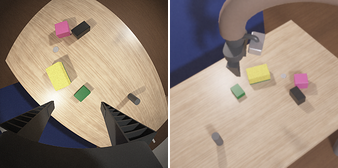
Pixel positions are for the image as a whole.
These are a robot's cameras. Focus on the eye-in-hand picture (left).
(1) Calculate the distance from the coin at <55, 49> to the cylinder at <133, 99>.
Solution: 35.0 centimeters.
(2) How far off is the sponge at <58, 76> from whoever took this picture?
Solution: 25.8 centimeters.
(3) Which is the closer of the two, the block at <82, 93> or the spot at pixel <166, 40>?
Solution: The block at <82, 93>.
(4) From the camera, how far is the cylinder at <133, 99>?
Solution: 26.1 centimeters.
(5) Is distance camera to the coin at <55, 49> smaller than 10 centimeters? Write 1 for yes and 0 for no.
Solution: 0
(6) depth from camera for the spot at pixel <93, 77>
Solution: 29.7 centimeters.
